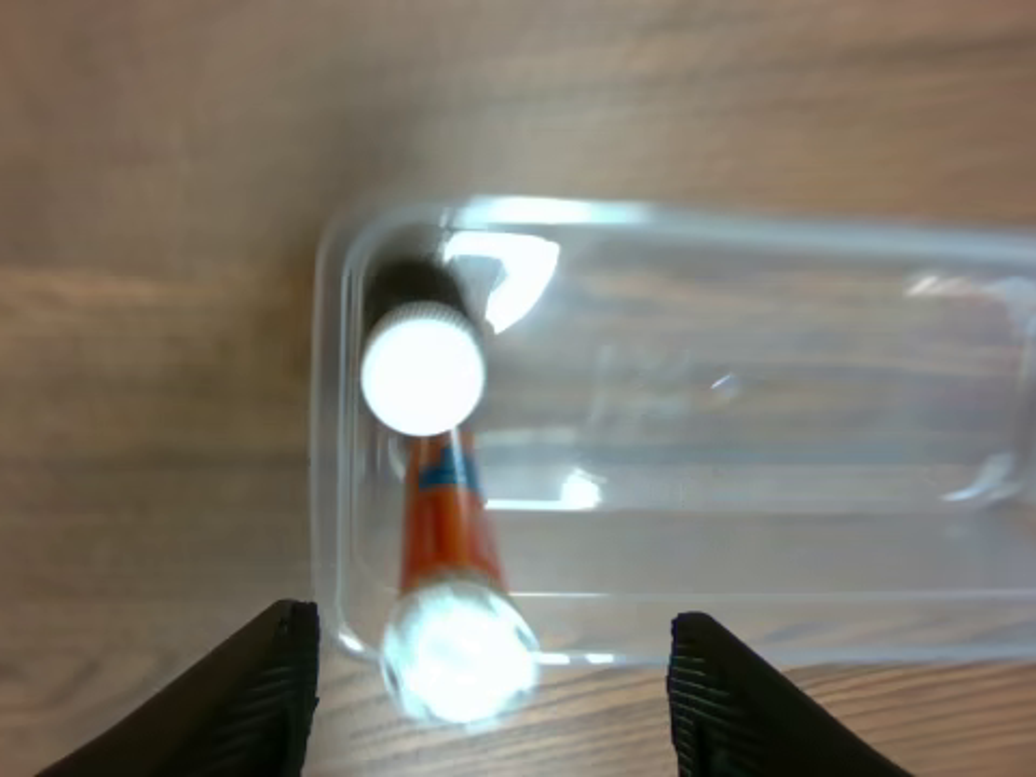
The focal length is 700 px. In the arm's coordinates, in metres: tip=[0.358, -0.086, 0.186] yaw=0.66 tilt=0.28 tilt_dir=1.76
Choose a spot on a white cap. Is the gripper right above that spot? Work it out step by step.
White cap: at (424, 352)
Going straight down, the gripper lands at: (429, 376)
Offset right in the image: about -0.006 m
Offset up in the image: about 0.028 m
Image right, in the arm's axes = (cos(yaw), sin(yaw)) = (cos(0.66), sin(0.66)) = (0.790, 0.613)
Image up, in the arm's axes = (-sin(yaw), cos(yaw)) = (-0.613, 0.790)
Move = offset right * image right + offset up * image up = -0.006 * (0.790, 0.613) + 0.028 * (-0.613, 0.790) = (-0.022, 0.018) m
Goal = tip + move = (0.358, -0.086) + (-0.022, 0.018) = (0.336, -0.068) m
Length of the move = sqrt((-0.022)^2 + 0.018^2) = 0.028 m
Lined up (within 0.02 m)? 0.028 >= 0.02, so no
